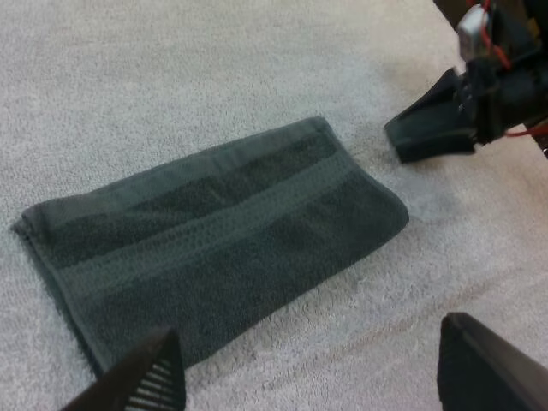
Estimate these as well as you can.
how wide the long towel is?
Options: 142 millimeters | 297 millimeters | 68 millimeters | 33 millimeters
142 millimeters
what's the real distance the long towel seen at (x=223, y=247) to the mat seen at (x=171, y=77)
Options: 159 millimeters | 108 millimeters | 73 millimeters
159 millimeters
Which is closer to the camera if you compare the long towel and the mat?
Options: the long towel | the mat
the long towel
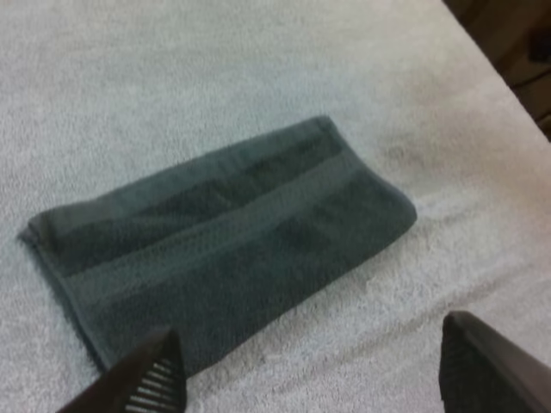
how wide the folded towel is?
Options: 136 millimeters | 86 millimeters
136 millimeters
